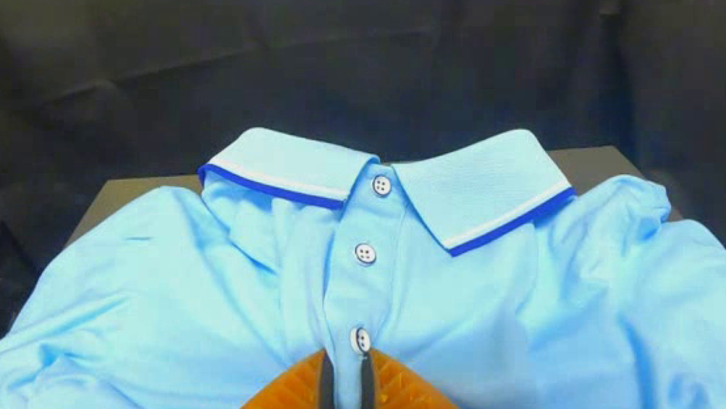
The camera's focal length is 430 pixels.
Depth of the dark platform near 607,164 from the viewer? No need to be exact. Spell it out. Two hundred forty-four millimetres
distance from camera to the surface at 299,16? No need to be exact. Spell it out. Six hundred fifty-one millimetres
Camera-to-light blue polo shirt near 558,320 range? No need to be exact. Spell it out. One hundred fifty-one millimetres
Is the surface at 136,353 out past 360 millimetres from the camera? No
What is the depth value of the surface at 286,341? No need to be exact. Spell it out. One hundred forty-nine millimetres
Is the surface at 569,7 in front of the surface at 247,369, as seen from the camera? No
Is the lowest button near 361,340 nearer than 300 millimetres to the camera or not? Yes
